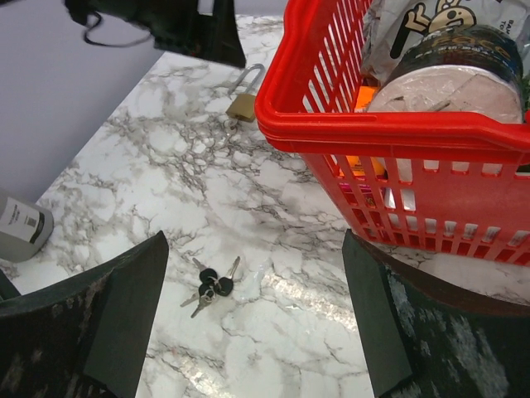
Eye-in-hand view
Treated as a south-up map, would the small brass padlock near (242, 108) lie to the north of the key near (224, 288)?
(1) no
(2) yes
=> (1)
Which direction in the picture, right or left, would the key near (224, 288) travel if it were pushed directly away from the gripper?
(1) right
(2) left
=> (2)
